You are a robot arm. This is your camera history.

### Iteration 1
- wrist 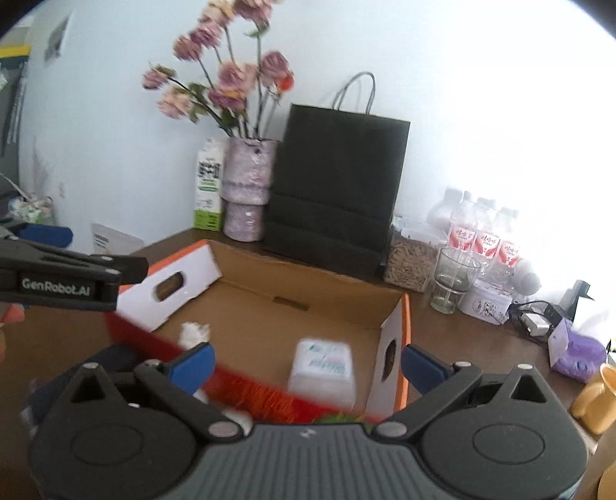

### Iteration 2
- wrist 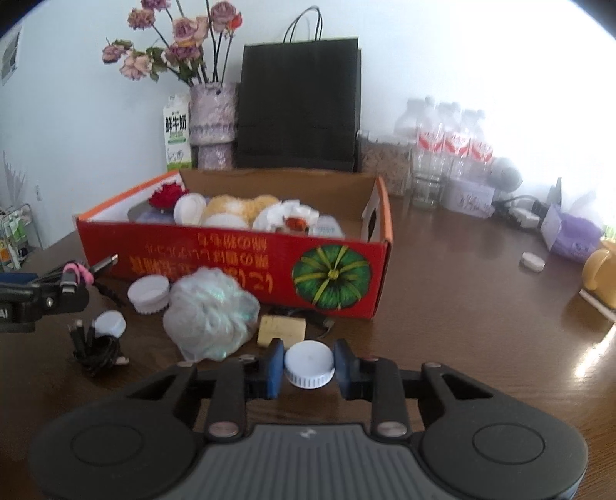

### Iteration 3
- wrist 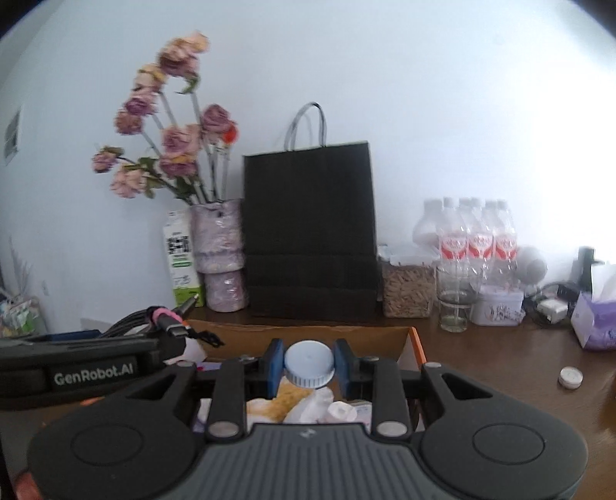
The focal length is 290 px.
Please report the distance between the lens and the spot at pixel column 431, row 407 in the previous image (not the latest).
From where the picture was taken, the spot at pixel column 431, row 407 in the previous image (not the latest) is about 7.3 centimeters away.

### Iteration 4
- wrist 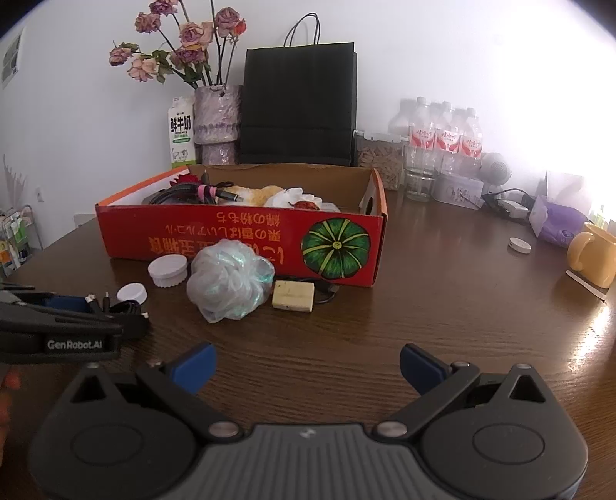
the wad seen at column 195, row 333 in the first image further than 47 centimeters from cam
no

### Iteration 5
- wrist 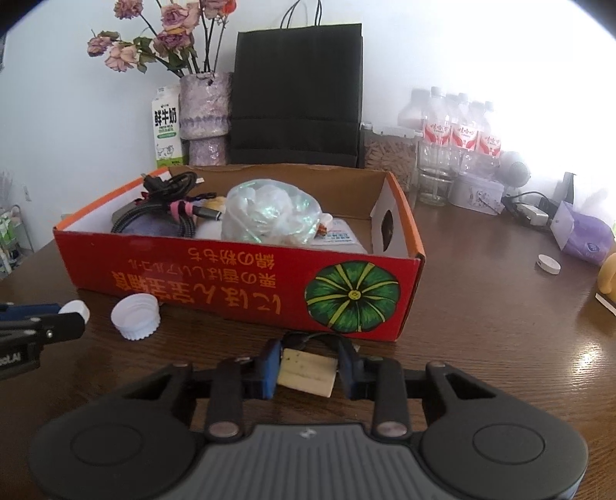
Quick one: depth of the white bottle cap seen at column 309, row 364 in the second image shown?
The white bottle cap seen at column 309, row 364 in the second image shown sits 13.1 centimeters from the camera.
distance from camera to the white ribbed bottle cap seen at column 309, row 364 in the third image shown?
Relative to the camera, the white ribbed bottle cap seen at column 309, row 364 in the third image shown sits at a depth of 12.8 centimeters.

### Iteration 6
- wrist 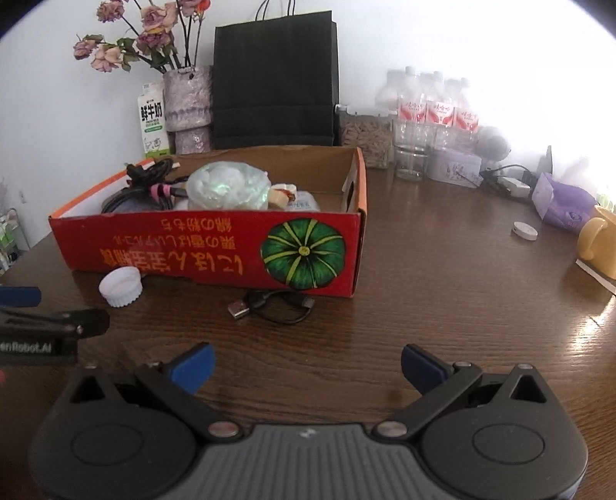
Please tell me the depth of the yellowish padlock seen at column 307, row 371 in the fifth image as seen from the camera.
The yellowish padlock seen at column 307, row 371 in the fifth image is at a depth of 15.2 centimeters.
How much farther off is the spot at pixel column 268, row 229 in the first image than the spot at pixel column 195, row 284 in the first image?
The depth of the spot at pixel column 268, row 229 in the first image minus the depth of the spot at pixel column 195, row 284 in the first image comes out to 20.5 centimeters.
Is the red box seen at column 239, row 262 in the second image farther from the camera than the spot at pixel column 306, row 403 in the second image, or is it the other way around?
Between the red box seen at column 239, row 262 in the second image and the spot at pixel column 306, row 403 in the second image, the object deeper in the scene is the red box seen at column 239, row 262 in the second image.
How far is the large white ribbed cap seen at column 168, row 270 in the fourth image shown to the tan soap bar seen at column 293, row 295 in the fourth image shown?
The distance from the large white ribbed cap seen at column 168, row 270 in the fourth image shown to the tan soap bar seen at column 293, row 295 in the fourth image shown is 12.7 centimeters.
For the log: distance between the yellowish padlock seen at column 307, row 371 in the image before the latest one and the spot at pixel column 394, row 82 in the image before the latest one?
The vector from the yellowish padlock seen at column 307, row 371 in the image before the latest one to the spot at pixel column 394, row 82 in the image before the latest one has a length of 61.1 centimeters.
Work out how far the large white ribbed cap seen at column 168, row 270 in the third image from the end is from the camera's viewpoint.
The large white ribbed cap seen at column 168, row 270 in the third image from the end lies at roughly 25.3 centimeters from the camera.
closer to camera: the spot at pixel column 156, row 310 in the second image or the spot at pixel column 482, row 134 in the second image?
Out of the spot at pixel column 156, row 310 in the second image and the spot at pixel column 482, row 134 in the second image, closest to the camera is the spot at pixel column 156, row 310 in the second image.
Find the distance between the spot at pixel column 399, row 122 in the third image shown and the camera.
The camera sees the spot at pixel column 399, row 122 in the third image shown at a depth of 51.8 centimeters.
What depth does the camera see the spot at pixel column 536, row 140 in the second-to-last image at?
Judging by eye, the spot at pixel column 536, row 140 in the second-to-last image is 45.6 centimeters from the camera.
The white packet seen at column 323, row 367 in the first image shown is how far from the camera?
Judging by eye, the white packet seen at column 323, row 367 in the first image shown is 28.1 centimeters from the camera.
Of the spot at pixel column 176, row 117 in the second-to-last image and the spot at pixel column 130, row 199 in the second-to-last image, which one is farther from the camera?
Of the pair the spot at pixel column 130, row 199 in the second-to-last image and the spot at pixel column 176, row 117 in the second-to-last image, the one farther out is the spot at pixel column 176, row 117 in the second-to-last image.
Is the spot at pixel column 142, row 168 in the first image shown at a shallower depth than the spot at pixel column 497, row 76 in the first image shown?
no
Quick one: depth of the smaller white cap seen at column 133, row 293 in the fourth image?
Looking through the camera, the smaller white cap seen at column 133, row 293 in the fourth image is about 22.8 centimeters away.
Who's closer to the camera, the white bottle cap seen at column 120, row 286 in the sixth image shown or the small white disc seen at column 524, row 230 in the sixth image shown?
Between the white bottle cap seen at column 120, row 286 in the sixth image shown and the small white disc seen at column 524, row 230 in the sixth image shown, the one closer to the camera is the white bottle cap.
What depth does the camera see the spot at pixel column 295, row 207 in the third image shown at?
The scene depth at the spot at pixel column 295, row 207 in the third image shown is 52.6 centimeters.
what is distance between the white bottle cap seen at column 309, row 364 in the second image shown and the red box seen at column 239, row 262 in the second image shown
Straight-line distance, the white bottle cap seen at column 309, row 364 in the second image shown to the red box seen at column 239, row 262 in the second image shown: 12.0 centimeters.
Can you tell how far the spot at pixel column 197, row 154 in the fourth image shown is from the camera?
The distance from the camera to the spot at pixel column 197, row 154 in the fourth image shown comes out to 67.6 centimeters.
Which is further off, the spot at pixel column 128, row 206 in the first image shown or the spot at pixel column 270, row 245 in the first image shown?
Ranking the spot at pixel column 128, row 206 in the first image shown and the spot at pixel column 270, row 245 in the first image shown by depth, the farther comes out as the spot at pixel column 128, row 206 in the first image shown.
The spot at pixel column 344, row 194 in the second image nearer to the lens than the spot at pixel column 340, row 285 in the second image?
no
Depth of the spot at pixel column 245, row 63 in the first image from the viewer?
From the lens, the spot at pixel column 245, row 63 in the first image is about 42.1 centimeters away.
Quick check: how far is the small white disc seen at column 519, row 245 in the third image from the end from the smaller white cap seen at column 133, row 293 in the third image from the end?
Measured in 3D, the distance from the small white disc seen at column 519, row 245 in the third image from the end to the smaller white cap seen at column 133, row 293 in the third image from the end is 51.5 centimeters.
